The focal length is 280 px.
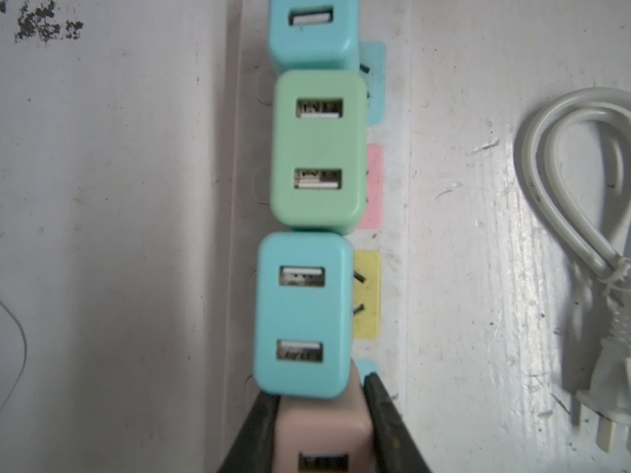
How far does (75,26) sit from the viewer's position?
0.563 ft

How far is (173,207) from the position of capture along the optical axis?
0.161m

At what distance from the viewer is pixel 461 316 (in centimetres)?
14.0

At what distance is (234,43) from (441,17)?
11.4 cm

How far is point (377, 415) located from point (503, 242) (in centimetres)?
10.8

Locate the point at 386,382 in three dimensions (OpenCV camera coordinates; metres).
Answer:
(0.029, 0.055, 0.115)

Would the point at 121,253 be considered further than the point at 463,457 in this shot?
Yes

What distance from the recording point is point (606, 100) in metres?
0.127

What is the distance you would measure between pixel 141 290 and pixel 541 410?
0.705 ft

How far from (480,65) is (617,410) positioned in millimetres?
157

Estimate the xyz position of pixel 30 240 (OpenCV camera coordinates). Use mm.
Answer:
(-172, 2, 173)

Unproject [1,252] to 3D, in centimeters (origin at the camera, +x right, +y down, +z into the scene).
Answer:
(-19.2, 0.9, 17.5)

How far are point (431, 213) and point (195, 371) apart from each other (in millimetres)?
149

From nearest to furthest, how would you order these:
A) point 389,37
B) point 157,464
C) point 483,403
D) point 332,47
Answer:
point 332,47, point 389,37, point 483,403, point 157,464

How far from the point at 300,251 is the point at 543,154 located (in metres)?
0.137

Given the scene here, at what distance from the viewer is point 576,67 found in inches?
5.30

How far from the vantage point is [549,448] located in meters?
0.134

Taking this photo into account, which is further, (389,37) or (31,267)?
(31,267)

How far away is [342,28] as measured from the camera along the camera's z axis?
7.4cm

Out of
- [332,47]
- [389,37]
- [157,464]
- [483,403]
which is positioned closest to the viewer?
[332,47]

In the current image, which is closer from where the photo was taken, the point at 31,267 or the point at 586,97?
the point at 586,97

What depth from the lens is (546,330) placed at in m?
0.135

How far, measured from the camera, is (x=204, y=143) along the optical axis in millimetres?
159
